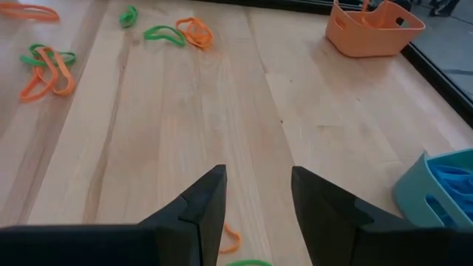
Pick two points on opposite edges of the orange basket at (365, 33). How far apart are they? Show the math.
Actual size ≈ 16.0 cm
Opposite edges: (326, 28), (423, 28)
Size in pixels = 423 - 326 = 97 px
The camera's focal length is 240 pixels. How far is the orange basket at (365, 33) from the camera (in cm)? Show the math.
Distance from the camera = focal length · actual size / size in pixels = 240 · 16.0 / 97 = 39.6 cm
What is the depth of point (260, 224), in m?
0.210
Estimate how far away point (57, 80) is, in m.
0.271
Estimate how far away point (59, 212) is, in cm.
18.8
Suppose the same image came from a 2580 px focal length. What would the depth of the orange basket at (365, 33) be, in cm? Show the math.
Distance from the camera = focal length · actual size / size in pixels = 2580 · 16.0 / 97 = 425.6 cm
